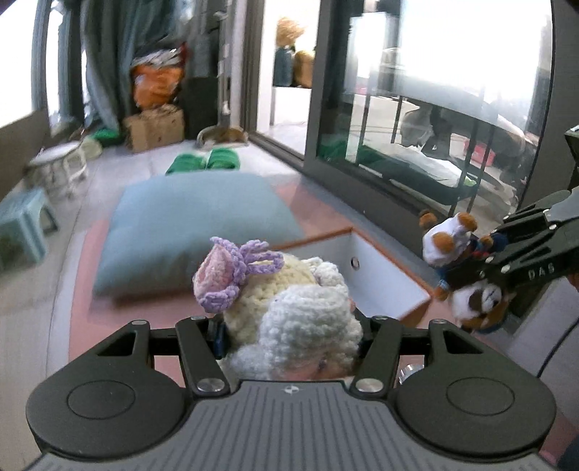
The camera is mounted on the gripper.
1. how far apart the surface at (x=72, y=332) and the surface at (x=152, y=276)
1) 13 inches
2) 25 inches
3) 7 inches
3
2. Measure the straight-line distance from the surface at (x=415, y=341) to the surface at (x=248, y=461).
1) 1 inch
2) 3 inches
2
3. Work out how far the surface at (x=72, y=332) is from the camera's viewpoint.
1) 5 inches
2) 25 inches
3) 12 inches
3
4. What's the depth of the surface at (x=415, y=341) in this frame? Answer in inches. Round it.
3 inches.
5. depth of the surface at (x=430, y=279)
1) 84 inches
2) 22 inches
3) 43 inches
2
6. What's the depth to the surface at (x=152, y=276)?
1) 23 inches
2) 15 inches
2
